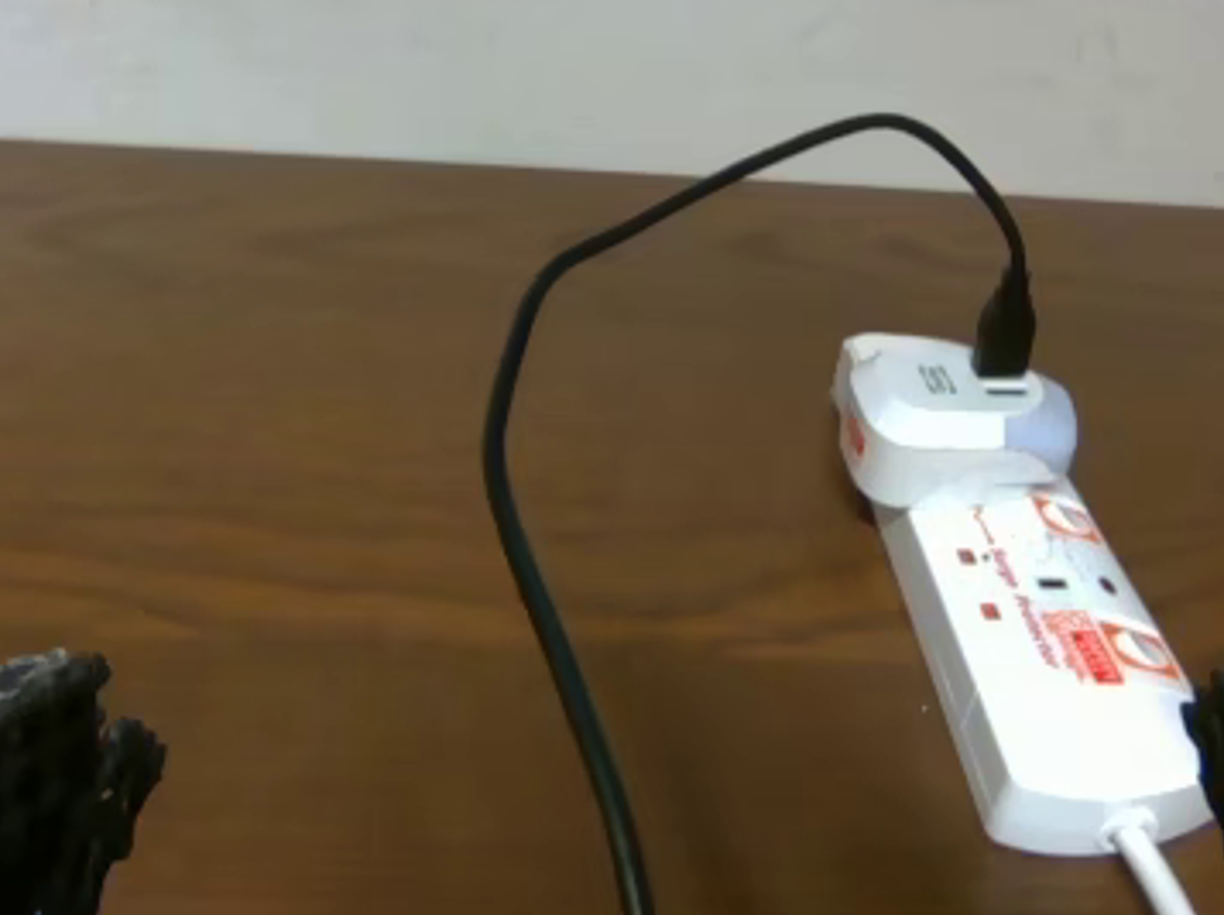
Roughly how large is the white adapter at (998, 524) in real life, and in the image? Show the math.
Real span ≈ 15.5 cm
Endpoints: (929, 342), (1122, 848)
Span in pixels = √((1122 - 929)² + (848 - 342)²) = 542 px
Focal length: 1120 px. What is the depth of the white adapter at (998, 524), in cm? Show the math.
Depth = focal length · real span / span in pixels = 1120 · 15.5 / 542 = 32.0 cm
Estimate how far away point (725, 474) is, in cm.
39.2
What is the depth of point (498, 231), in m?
0.544
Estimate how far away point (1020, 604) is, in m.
0.312
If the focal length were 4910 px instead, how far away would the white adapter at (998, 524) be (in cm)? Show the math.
Depth = focal length · real span / span in pixels = 4910 · 15.5 / 542 = 140.4 cm
